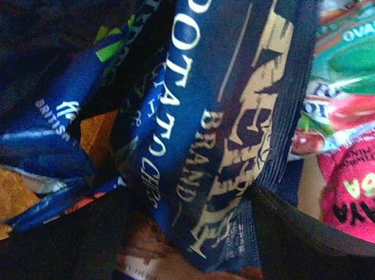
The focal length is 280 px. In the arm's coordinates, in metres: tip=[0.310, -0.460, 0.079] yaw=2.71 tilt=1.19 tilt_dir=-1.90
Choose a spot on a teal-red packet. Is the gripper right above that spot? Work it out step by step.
Teal-red packet: pixel (371, 70)
Spot straight below the gripper: (189, 192)
Gap right in the image ≈ 0.089 m
Gap up in the image ≈ 0.046 m
Image right, in the arm's axes = (cos(yaw), sin(yaw)) = (cos(2.71), sin(2.71)) = (-0.908, 0.418)
Image up, in the arm's axes = (-sin(yaw), cos(yaw)) = (-0.418, -0.908)
Move = gap right * image right + gap up * image up = 0.089 * (-0.908, 0.418) + 0.046 * (-0.418, -0.908) = (-0.100, -0.005) m
Goal = tip + move = (0.310, -0.460) + (-0.100, -0.005) = (0.210, -0.465) m
Length of the move = sqrt((-0.100)^2 + (-0.005)^2) = 0.100 m
Lined up (within 0.02 m)? 0.100 >= 0.02, so no
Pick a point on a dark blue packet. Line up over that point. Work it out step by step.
Dark blue packet: pixel (214, 112)
Spot straight below the gripper: (189, 192)
Gap right in the image ≈ 0.025 m
Gap up in the image ≈ 0.015 m
Image right, in the arm's axes = (cos(yaw), sin(yaw)) = (cos(2.71), sin(2.71)) = (-0.908, 0.418)
Image up, in the arm's axes = (-sin(yaw), cos(yaw)) = (-0.418, -0.908)
Move = gap right * image right + gap up * image up = 0.025 * (-0.908, 0.418) + 0.015 * (-0.418, -0.908) = (-0.029, -0.003) m
Goal = tip + move = (0.310, -0.460) + (-0.029, -0.003) = (0.281, -0.463) m
Length of the move = sqrt((-0.029)^2 + (-0.003)^2) = 0.029 m
Lined up to begin with (within 0.02 m)? 0.029 >= 0.02, so no
